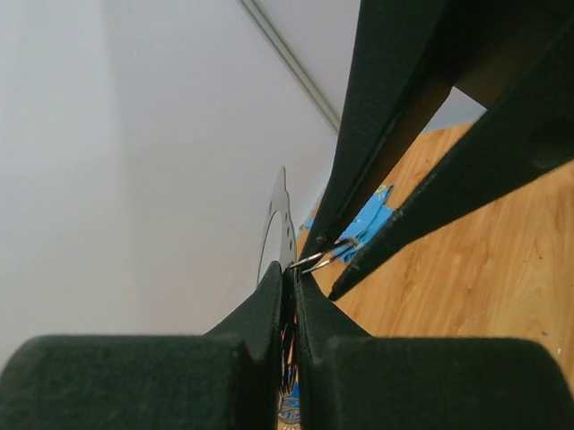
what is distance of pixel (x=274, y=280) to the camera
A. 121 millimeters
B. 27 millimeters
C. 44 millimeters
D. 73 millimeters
A
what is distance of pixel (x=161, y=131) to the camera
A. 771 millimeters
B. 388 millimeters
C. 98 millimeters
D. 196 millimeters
A
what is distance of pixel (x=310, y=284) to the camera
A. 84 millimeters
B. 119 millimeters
B
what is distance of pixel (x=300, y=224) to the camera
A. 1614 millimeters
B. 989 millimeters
B
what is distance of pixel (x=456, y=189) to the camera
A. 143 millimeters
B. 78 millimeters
B
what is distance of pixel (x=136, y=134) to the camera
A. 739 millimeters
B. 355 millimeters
A
